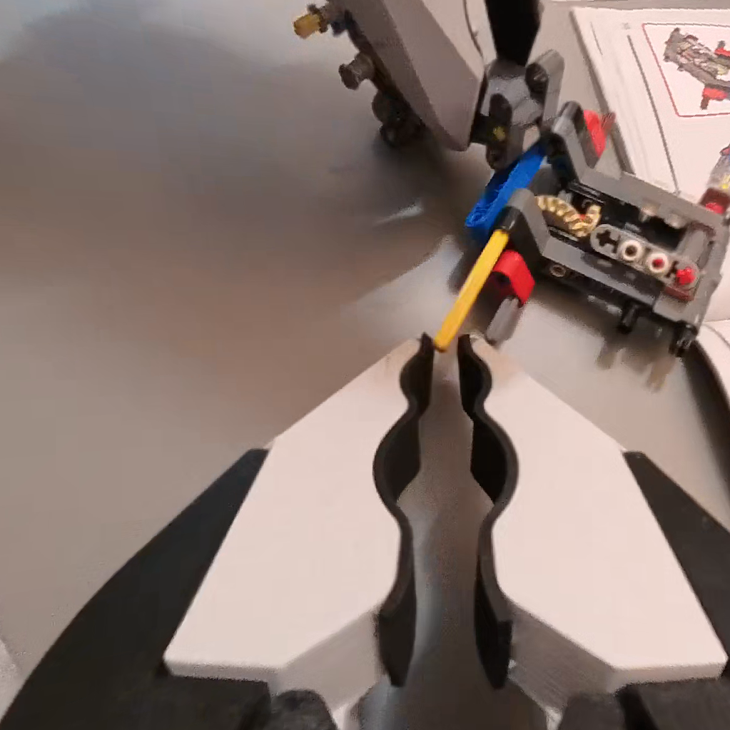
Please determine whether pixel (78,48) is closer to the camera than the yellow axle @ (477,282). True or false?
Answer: false
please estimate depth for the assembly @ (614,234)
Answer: about 6.1 in
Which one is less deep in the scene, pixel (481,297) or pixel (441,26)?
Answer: pixel (441,26)
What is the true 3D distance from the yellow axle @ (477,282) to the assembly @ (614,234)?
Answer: about 1.7 in
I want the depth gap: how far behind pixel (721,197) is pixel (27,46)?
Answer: about 2.0 in
